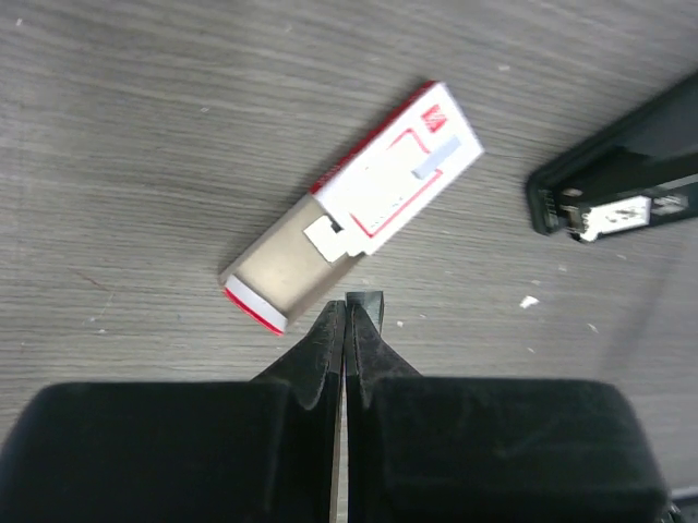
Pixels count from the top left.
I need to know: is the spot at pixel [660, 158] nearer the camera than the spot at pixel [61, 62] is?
no
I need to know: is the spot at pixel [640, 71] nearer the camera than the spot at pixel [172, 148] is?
no
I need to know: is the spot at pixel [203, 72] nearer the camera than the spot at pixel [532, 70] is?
yes
